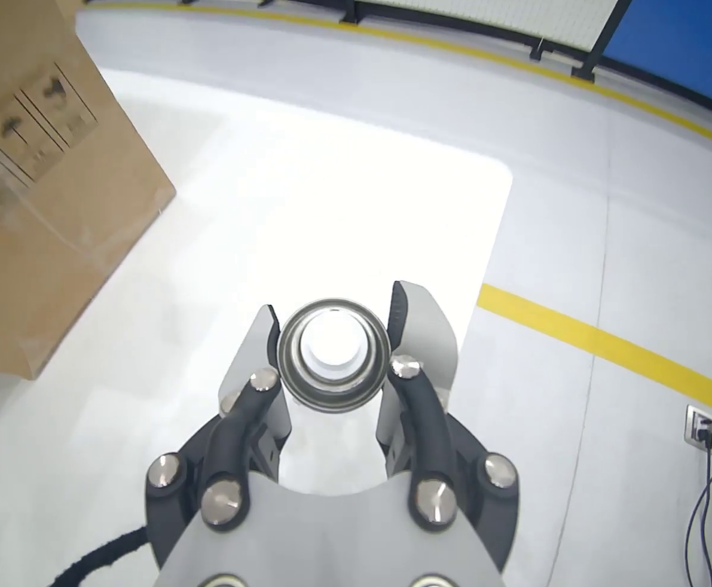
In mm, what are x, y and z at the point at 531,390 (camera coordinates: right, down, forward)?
(488, 277, 805)

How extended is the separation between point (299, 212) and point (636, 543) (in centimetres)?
107.0

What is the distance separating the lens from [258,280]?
0.268m

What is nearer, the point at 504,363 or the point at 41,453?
the point at 41,453

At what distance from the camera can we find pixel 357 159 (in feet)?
1.109

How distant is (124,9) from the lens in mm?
2166

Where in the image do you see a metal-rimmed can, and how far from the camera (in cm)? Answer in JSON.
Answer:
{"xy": [333, 354], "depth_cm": 10.3}

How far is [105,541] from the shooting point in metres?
0.178

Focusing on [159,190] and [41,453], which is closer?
[41,453]

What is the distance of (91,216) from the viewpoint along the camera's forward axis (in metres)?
0.234

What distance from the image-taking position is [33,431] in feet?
0.681

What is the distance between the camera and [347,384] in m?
0.104

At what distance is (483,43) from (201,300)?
230.4cm

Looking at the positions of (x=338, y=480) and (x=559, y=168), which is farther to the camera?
(x=559, y=168)

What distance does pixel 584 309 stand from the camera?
0.937 metres

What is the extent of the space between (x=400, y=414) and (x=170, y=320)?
0.245m

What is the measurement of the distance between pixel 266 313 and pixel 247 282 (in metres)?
0.168

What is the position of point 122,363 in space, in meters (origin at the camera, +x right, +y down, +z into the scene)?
(-0.201, 0.061, 0.234)
